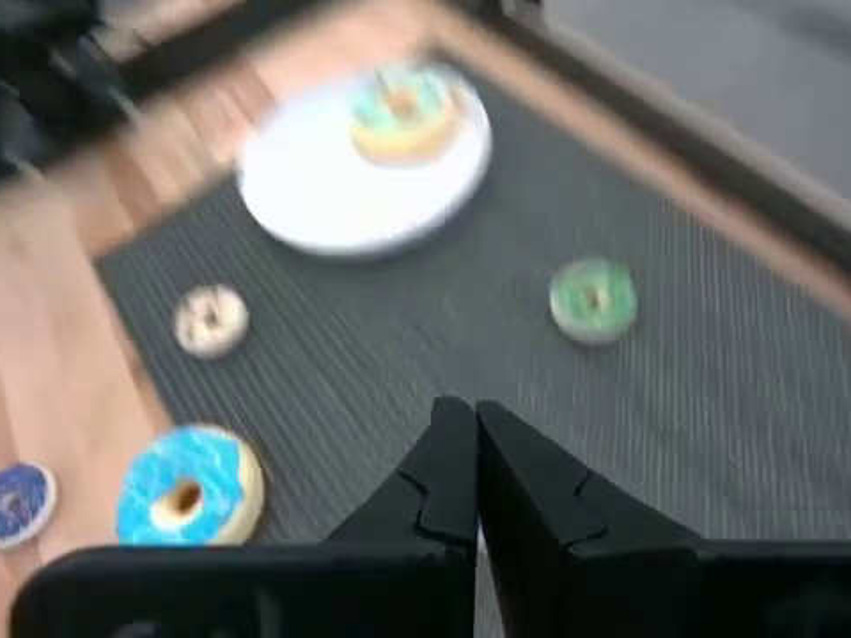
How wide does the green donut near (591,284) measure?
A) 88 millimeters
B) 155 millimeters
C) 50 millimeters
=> C
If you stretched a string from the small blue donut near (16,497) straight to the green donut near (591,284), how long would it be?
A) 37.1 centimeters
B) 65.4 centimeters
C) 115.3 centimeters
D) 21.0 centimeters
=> A
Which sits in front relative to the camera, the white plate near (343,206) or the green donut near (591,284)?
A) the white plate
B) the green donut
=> B
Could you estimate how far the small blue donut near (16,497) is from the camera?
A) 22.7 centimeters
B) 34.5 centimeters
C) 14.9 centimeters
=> B
